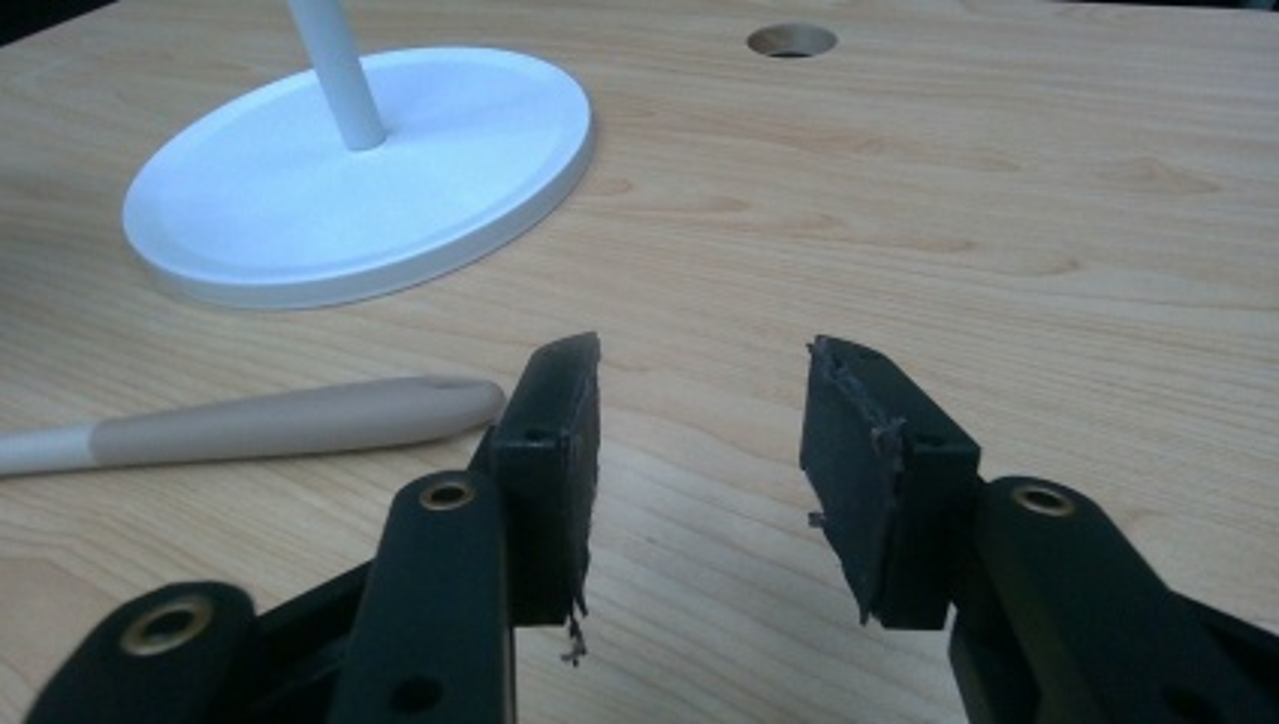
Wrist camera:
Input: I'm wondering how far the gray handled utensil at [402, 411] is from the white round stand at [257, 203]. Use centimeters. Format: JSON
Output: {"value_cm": 16.0}
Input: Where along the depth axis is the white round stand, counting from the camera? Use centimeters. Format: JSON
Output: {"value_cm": 28.2}
